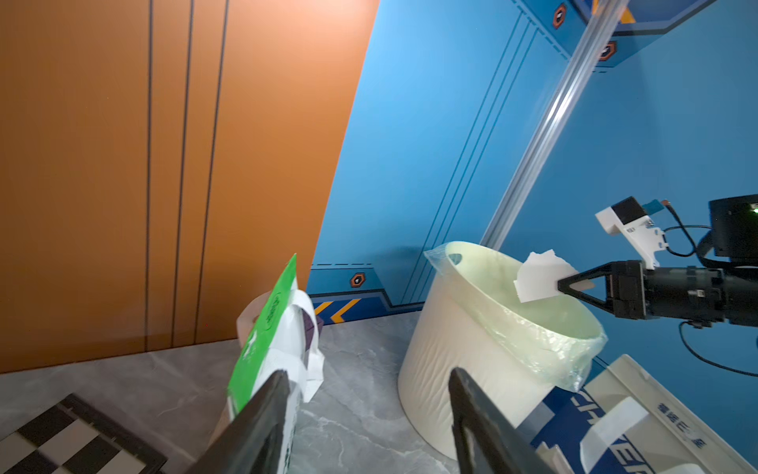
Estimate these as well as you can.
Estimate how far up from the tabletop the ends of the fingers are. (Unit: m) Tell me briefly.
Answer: The tips are 0.377 m up.
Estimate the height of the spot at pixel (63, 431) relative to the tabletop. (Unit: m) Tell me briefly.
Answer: Its height is 0.038 m.
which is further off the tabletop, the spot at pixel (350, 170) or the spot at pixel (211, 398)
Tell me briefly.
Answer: The spot at pixel (350, 170) is higher.
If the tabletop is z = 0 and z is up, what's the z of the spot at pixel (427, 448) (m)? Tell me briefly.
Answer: It's 0.000 m up.
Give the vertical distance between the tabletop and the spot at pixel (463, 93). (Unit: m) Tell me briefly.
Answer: It's 0.561 m up.
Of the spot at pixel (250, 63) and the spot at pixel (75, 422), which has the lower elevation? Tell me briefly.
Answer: The spot at pixel (75, 422) is lower.
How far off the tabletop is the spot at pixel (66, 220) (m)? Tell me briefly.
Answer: Its height is 0.221 m.
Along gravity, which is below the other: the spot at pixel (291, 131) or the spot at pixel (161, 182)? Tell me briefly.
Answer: The spot at pixel (161, 182) is lower.
